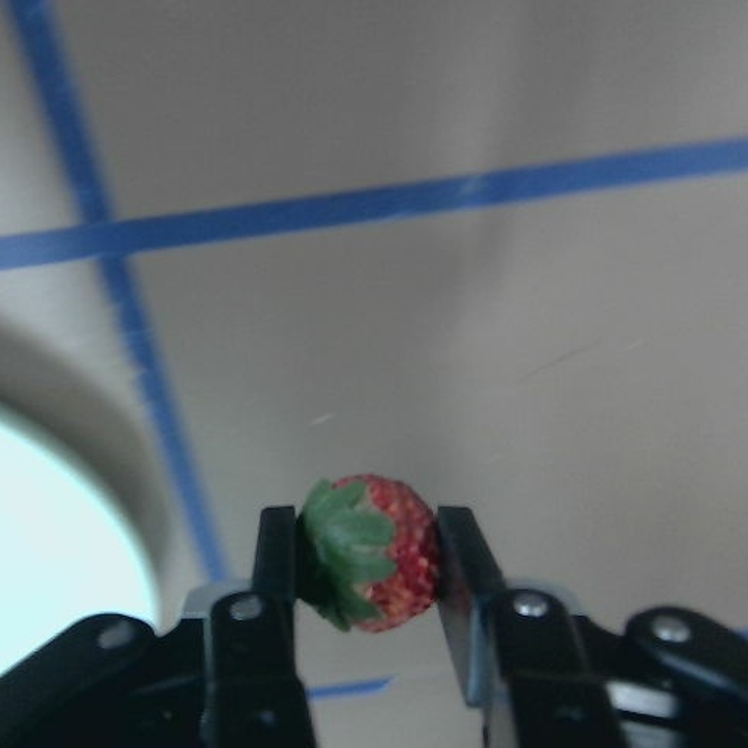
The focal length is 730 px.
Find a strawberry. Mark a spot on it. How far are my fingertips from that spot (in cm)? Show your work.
Where the fingertips would meet: at (368, 549), depth ≈ 15.9 cm
Strawberry: at (368, 544), depth ≈ 13.9 cm
Forward = object depth - fingertip depth = 13.9 - 15.9 = -2.0 cm
Right of the fingertips ≈ -0.1 cm
Down from the fingertips ≈ -0.6 cm
Straight-line distance = √(forward² + right² + down²) = √((-2.0)² + (-0.1)² + (-0.6)²) = 2.1 cm
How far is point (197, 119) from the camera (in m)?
0.18
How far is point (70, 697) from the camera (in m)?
0.09
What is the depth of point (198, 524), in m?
0.26
